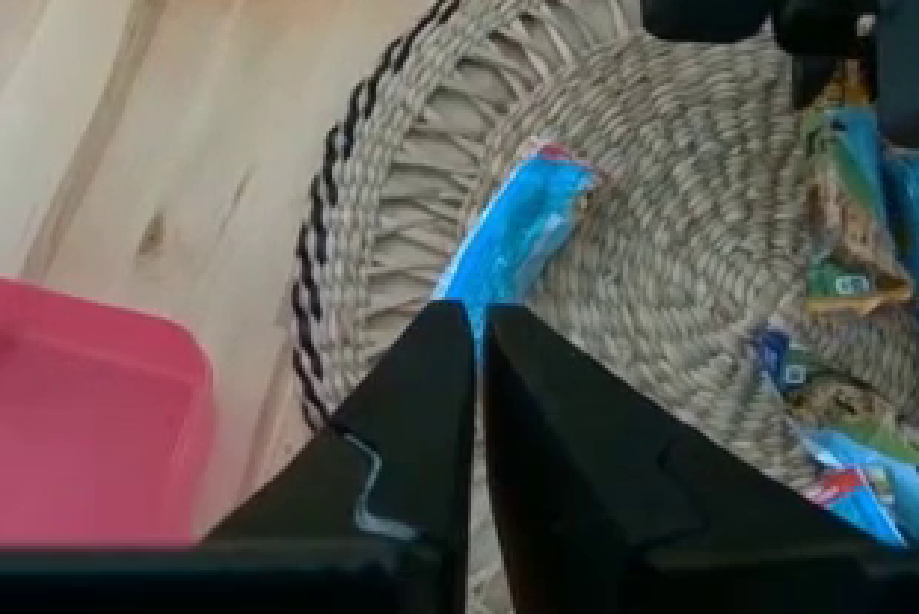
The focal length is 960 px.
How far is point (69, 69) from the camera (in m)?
0.430
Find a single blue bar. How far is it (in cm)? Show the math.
Location: (505, 238)
Opposite edges: (478, 216), (545, 265)
Size in pixels = √((545 − 478)² + (265 − 216)²) = 83 px
Actual size ≈ 3.2 cm
Depth = focal length × actual size ÷ size in pixels = 960 × 3.2 ÷ 83 = 37.0 cm
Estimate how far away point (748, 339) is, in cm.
36.8
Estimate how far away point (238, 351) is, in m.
0.379
